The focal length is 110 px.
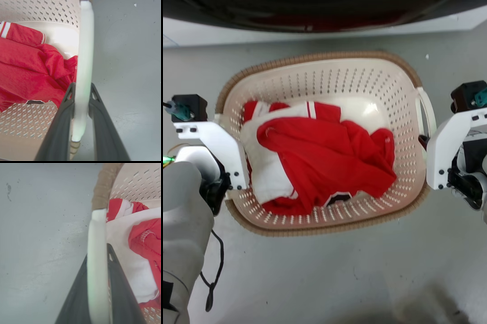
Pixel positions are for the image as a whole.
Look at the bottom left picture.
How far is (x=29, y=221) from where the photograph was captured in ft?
0.808

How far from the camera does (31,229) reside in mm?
247

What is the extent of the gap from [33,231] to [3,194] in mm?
91

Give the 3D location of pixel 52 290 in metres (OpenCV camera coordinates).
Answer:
(-0.055, 0.094, 0.238)

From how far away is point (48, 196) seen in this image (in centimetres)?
23.8

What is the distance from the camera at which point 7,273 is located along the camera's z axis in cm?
25.1

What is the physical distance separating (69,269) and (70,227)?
0.084 meters

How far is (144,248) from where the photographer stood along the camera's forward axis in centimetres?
13.7

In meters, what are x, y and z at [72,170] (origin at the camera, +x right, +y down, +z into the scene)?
(-0.016, -0.148, 0.223)

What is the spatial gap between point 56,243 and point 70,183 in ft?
0.410

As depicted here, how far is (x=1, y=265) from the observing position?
252 millimetres

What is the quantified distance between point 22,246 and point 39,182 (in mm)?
134

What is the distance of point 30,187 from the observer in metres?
0.238

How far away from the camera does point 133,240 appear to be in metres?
0.144
